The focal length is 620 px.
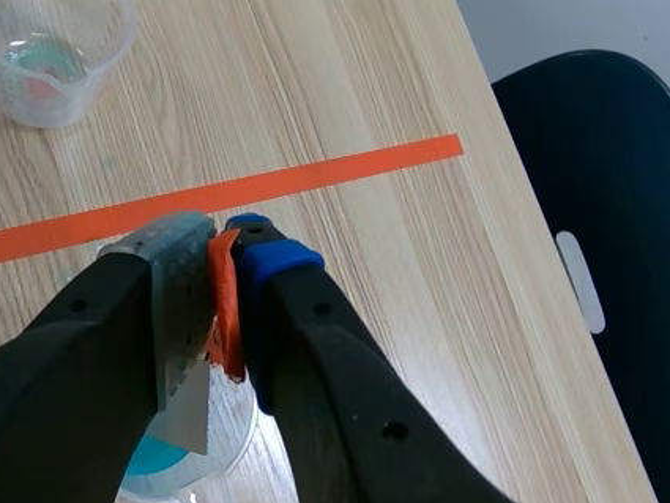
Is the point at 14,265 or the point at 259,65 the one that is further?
the point at 259,65

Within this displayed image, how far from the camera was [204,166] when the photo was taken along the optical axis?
1.434 feet

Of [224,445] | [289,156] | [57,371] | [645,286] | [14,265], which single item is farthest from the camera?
[645,286]

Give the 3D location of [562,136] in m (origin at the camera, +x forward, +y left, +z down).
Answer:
(0.622, -0.222, -0.114)

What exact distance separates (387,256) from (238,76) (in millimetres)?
182

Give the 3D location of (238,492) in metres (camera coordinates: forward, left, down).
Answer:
(0.401, 0.063, 0.156)

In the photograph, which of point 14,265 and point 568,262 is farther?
point 568,262

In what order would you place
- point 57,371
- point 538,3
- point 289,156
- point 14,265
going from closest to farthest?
point 57,371
point 14,265
point 289,156
point 538,3

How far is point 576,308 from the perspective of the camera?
1.920 feet

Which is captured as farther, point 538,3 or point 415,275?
point 538,3

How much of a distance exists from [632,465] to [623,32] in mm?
798

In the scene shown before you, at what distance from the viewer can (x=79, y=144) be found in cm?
39.7

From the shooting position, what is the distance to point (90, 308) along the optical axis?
88mm

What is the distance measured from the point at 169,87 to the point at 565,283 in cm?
39.1

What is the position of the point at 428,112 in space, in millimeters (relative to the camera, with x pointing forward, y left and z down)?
(551, -82, -123)

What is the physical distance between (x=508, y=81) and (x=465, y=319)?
26.8cm

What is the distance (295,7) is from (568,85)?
0.920ft

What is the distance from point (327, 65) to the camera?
0.509 m

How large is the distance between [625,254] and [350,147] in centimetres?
30.8

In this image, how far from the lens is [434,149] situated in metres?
0.544

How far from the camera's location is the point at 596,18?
1077mm

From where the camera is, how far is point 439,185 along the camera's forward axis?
0.538 metres

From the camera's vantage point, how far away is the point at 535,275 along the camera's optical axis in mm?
569
